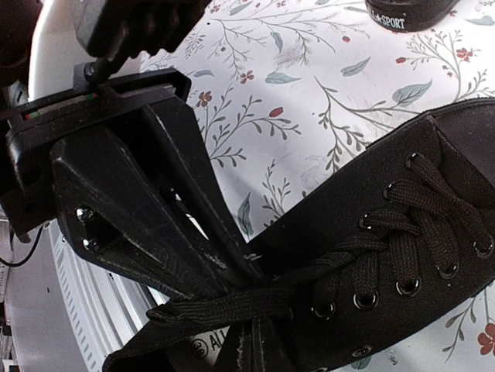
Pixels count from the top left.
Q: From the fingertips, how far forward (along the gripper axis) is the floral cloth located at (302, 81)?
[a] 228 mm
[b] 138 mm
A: [b]
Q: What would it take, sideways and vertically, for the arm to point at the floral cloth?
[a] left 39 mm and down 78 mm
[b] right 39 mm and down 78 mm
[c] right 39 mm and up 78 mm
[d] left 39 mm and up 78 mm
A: [c]
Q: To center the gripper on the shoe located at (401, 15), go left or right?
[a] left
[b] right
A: [b]
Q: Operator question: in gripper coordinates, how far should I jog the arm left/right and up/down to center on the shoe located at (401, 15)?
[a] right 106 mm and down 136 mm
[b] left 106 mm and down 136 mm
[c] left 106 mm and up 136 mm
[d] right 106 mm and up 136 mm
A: [d]
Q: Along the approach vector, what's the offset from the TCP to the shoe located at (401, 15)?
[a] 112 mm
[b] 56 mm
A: [a]
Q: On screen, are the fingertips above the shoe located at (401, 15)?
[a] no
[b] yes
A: [a]
